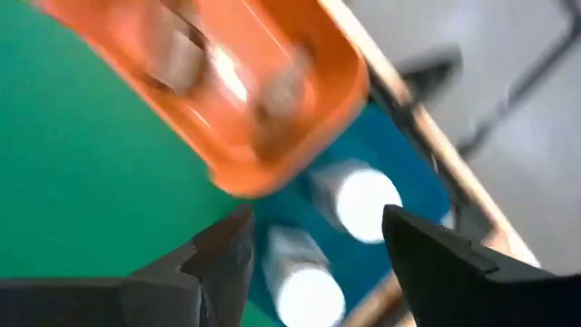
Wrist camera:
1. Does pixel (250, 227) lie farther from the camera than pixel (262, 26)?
No.
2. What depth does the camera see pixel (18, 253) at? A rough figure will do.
About 10 in.
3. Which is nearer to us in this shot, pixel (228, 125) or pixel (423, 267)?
Pixel (423, 267).
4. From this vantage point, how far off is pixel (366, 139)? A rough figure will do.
About 12 in.
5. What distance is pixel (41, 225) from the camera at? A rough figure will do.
About 10 in.
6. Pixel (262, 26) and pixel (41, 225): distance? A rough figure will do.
About 11 in.
